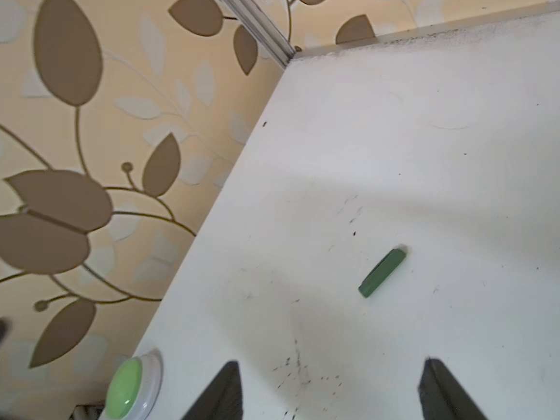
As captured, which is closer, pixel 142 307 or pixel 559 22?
pixel 559 22

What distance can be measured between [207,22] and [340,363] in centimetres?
59.7

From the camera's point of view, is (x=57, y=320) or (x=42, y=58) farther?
(x=57, y=320)

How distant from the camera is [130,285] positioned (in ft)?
2.119

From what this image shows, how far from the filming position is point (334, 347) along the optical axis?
33.1 cm

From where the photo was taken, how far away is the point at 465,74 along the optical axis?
34.9cm

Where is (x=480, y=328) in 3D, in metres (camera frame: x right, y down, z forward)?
(0.163, 0.090, 0.243)

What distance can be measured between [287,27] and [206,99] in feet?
0.691

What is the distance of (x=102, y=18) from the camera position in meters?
0.538

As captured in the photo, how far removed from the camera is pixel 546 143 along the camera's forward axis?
257mm

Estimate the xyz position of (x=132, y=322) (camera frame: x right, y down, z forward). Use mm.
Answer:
(-263, 194, 662)

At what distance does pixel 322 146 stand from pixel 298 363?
0.902 ft

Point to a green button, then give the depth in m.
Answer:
[131, 389], 0.490 m

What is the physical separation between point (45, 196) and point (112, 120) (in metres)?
0.143

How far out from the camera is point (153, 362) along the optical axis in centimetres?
51.9

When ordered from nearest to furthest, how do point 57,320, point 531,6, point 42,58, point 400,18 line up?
point 531,6, point 400,18, point 42,58, point 57,320

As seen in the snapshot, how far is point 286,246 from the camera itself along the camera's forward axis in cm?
44.0

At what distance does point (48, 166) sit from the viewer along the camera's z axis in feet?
1.777
